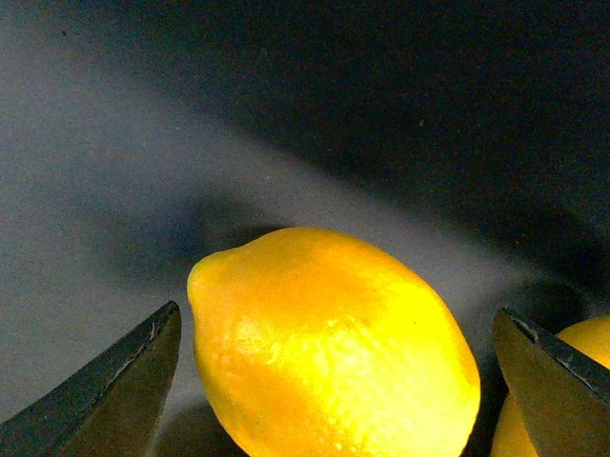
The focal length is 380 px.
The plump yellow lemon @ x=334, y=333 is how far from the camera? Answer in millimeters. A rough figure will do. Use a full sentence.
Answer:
From the lens, the plump yellow lemon @ x=334, y=333 is about 76 mm away.
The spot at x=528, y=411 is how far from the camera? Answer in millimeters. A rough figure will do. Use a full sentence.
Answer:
From the lens, the spot at x=528, y=411 is about 88 mm away.
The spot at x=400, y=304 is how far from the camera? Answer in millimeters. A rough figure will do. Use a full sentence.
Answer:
From the lens, the spot at x=400, y=304 is about 82 mm away.
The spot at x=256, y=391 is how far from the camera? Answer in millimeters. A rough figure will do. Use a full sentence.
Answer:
From the lens, the spot at x=256, y=391 is about 78 mm away.
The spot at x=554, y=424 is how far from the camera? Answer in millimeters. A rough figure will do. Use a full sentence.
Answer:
From the lens, the spot at x=554, y=424 is about 80 mm away.
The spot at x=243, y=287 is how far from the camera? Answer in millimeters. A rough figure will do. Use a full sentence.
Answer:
From the lens, the spot at x=243, y=287 is about 84 mm away.
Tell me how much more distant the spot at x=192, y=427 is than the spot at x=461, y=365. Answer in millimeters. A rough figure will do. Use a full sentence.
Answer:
The camera's distance to the spot at x=192, y=427 is greater than its distance to the spot at x=461, y=365 by 44 mm.
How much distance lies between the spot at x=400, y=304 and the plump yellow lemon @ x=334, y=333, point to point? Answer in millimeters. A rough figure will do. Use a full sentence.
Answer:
The spot at x=400, y=304 and the plump yellow lemon @ x=334, y=333 sit about 17 mm from each other.
